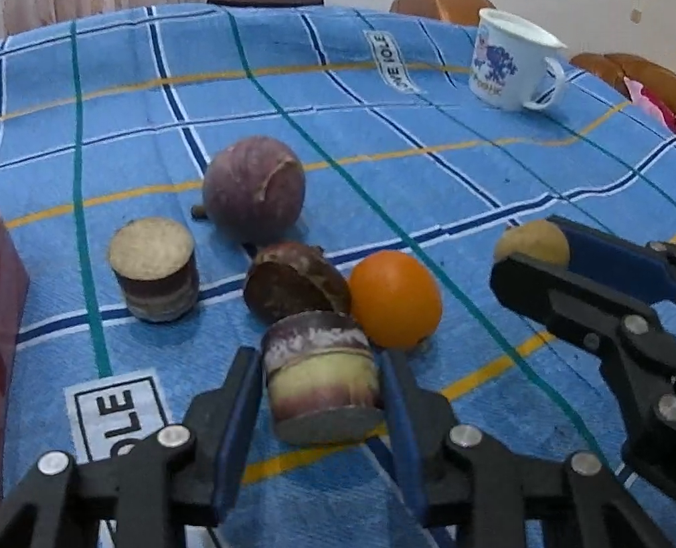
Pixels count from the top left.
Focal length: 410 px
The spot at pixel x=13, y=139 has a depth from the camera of 22.8 cm.
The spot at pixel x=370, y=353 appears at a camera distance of 11.9 cm.
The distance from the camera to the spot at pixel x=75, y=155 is 22.4 cm.
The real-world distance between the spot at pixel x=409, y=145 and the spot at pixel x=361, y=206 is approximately 9.2 cm.
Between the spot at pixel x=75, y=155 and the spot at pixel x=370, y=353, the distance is 23.5 cm.
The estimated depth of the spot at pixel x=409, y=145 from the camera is 28.7 cm.
